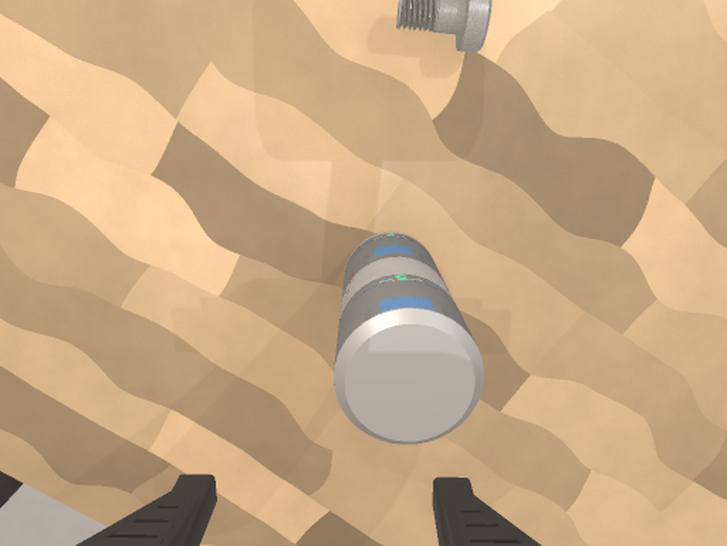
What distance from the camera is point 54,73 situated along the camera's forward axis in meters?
0.28

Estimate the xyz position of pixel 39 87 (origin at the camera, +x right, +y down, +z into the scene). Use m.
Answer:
(-0.173, -0.099, 0.280)

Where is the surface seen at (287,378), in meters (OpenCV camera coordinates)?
(-0.048, 0.066, 0.328)

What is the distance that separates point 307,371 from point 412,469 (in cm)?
9.8

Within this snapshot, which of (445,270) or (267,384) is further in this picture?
(267,384)

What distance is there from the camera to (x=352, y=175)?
11.53 inches

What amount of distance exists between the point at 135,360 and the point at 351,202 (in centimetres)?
16.6

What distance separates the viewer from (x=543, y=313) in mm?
316

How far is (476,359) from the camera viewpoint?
0.18m

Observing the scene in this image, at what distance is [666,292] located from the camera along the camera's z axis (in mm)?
313

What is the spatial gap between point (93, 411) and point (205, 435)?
7.2cm

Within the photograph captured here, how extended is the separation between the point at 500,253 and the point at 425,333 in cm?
14.7

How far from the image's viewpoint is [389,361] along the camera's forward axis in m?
0.18

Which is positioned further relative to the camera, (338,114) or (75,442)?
(75,442)

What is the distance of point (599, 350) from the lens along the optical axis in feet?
1.06

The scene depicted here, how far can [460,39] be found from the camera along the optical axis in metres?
0.26
